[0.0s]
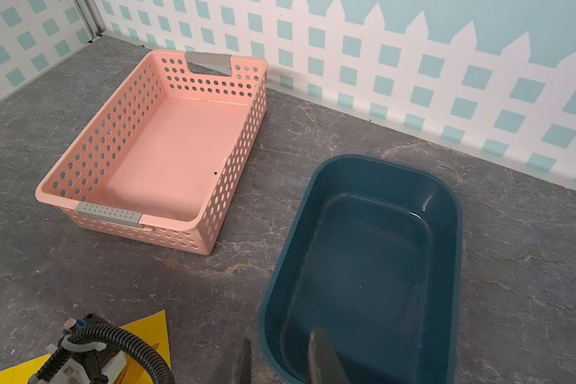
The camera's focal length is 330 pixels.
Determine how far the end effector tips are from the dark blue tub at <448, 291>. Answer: The fingertips are 27.6 cm from the dark blue tub at <448, 291>.
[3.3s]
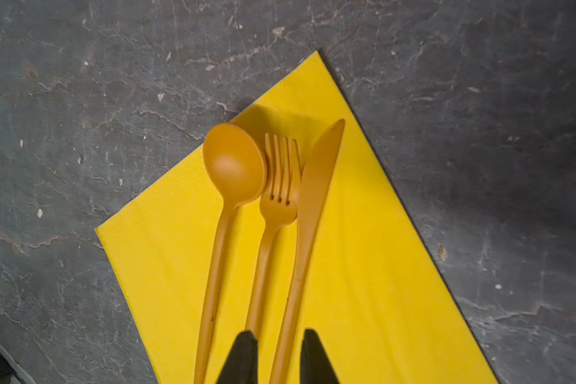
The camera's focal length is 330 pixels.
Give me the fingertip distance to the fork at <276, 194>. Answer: I estimate 9.3 cm.
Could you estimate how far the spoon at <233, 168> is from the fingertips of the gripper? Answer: roughly 10.0 cm
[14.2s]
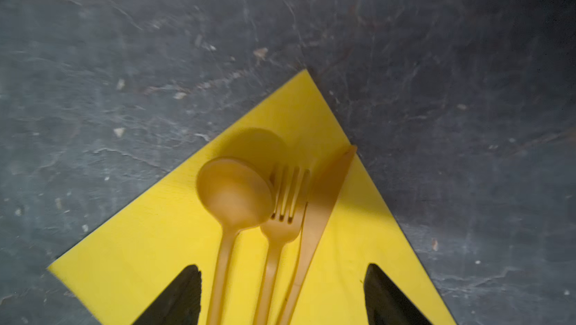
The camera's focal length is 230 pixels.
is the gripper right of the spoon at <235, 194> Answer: Yep.
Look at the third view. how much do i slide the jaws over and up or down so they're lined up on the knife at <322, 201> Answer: 2.3 cm to the right and 1.0 cm up in the end effector's frame.
